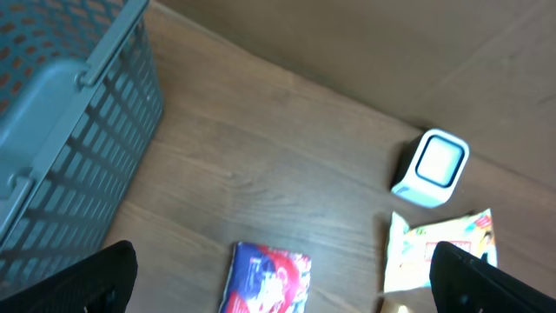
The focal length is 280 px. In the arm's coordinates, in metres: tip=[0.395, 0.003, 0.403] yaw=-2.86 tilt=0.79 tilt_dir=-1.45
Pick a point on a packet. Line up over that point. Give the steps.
Packet: at (269, 276)
Spot straight below the gripper: (238, 252)
Gap right in the image: about 0.047 m
Gap up in the image: about -0.033 m
Image right, in the arm's axes = (cos(yaw), sin(yaw)) = (cos(-2.86), sin(-2.86)) = (-0.961, -0.278)
Image up, in the arm's axes = (-sin(yaw), cos(yaw)) = (0.278, -0.961)
Move = gap right * image right + gap up * image up = 0.047 * (-0.961, -0.278) + (-0.033) * (0.278, -0.961) = (-0.054, 0.019) m
Goal = tip + move = (0.395, 0.003) + (-0.054, 0.019) = (0.341, 0.022) m
Distance to move = sqrt((-0.054)^2 + 0.019^2) = 0.057 m
Lined up already (within 0.02 m)? 0.057 >= 0.02, so no
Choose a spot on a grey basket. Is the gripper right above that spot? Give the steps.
Grey basket: at (82, 96)
Spot straight below the gripper: (238, 252)
Gap right in the image: about -0.157 m
Gap up in the image: about 0.133 m
Image right, in the arm's axes = (cos(yaw), sin(yaw)) = (cos(-2.86), sin(-2.86)) = (-0.961, -0.278)
Image up, in the arm's axes = (-sin(yaw), cos(yaw)) = (0.278, -0.961)
Move = gap right * image right + gap up * image up = -0.157 * (-0.961, -0.278) + 0.133 * (0.278, -0.961) = (0.188, -0.084) m
Goal = tip + move = (0.395, 0.003) + (0.188, -0.084) = (0.583, -0.081) m
Distance to move = sqrt(0.188^2 + (-0.084)^2) = 0.206 m
Lined up (within 0.02 m)? 0.206 >= 0.02, so no
